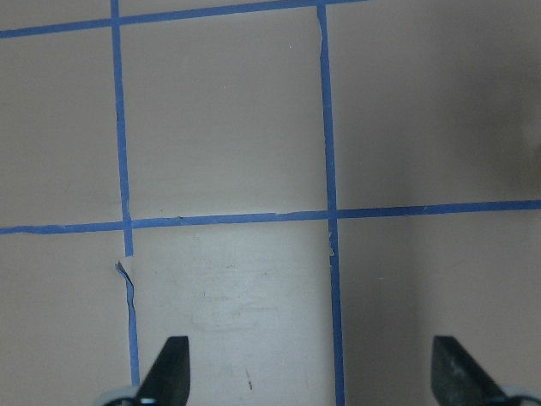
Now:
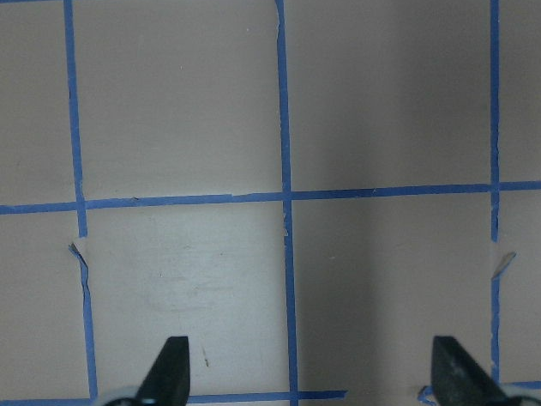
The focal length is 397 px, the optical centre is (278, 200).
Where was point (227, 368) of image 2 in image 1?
[272, 392]
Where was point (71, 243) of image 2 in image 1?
[118, 262]
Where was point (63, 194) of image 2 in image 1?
[111, 214]
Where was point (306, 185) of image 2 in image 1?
[352, 203]
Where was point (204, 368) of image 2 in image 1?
[248, 391]
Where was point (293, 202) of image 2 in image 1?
[339, 220]
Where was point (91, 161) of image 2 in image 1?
[137, 181]
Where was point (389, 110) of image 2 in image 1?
[438, 124]
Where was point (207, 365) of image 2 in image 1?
[251, 388]
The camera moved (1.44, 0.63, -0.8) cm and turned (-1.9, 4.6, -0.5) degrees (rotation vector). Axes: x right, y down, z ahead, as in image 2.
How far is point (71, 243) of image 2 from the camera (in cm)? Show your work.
In image 1: (118, 262)
Lens distortion: small
Without the rotation = (118, 262) rotated by (1.9, -4.6, 0.5) degrees = (80, 249)
Shift in x = 80 - 71 = 9 px, too small to triangulate
Estimated depth: about 46.4 cm
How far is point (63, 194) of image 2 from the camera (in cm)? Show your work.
In image 1: (111, 214)
Lens distortion: small
Without the rotation = (111, 214) rotated by (1.9, -4.6, 0.5) degrees = (72, 199)
Shift in x = 72 - 63 = 9 px, too small to triangulate
Estimated depth: about 46.1 cm
